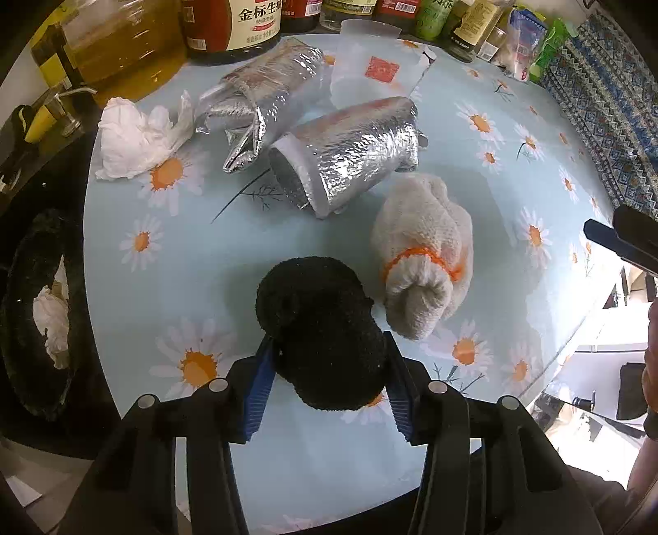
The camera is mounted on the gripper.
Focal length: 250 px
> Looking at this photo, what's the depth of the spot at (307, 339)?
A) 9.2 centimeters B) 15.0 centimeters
A)
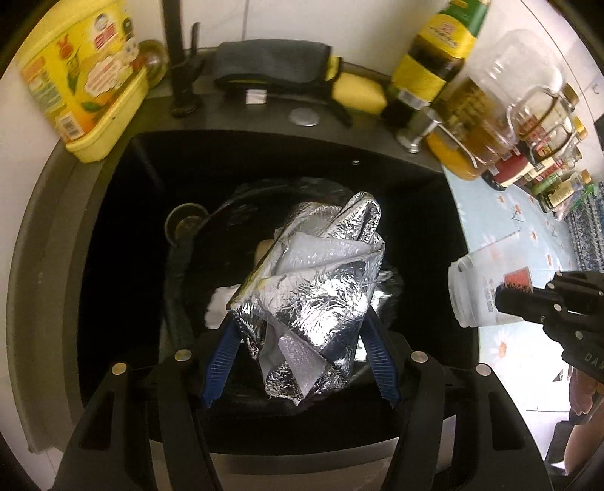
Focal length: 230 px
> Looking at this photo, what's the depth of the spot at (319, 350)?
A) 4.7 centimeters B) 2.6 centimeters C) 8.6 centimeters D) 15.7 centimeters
C)
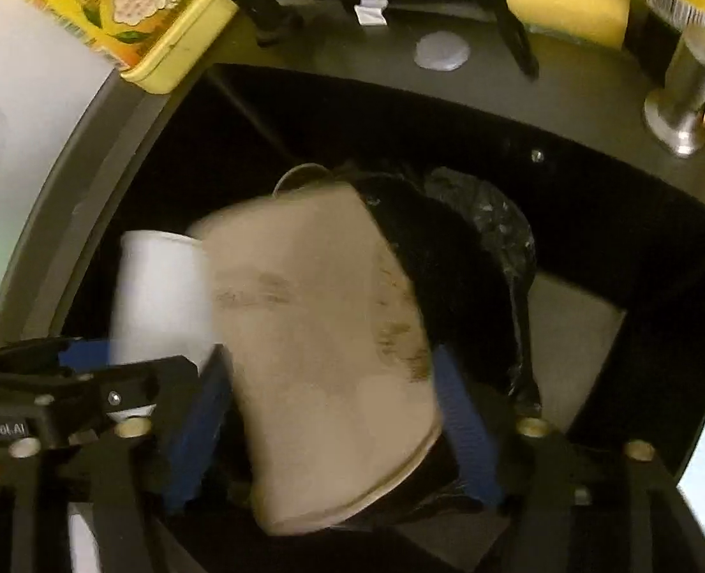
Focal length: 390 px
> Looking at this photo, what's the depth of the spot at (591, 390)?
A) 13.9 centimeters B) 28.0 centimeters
B)
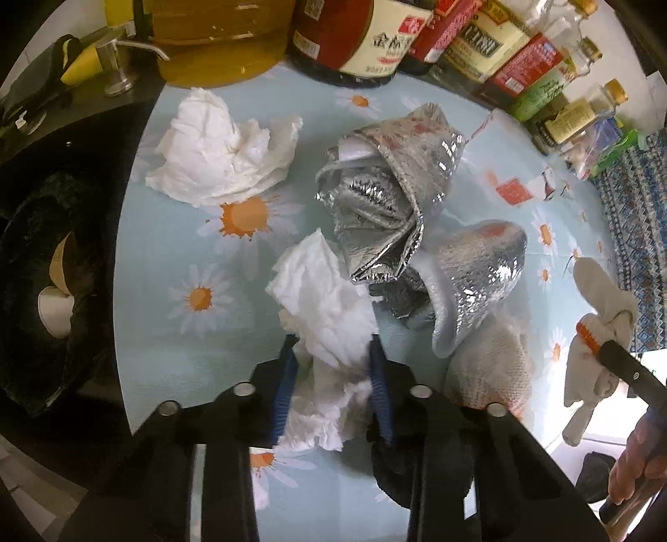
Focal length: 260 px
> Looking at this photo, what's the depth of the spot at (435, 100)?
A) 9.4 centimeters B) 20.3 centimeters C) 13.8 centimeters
B)
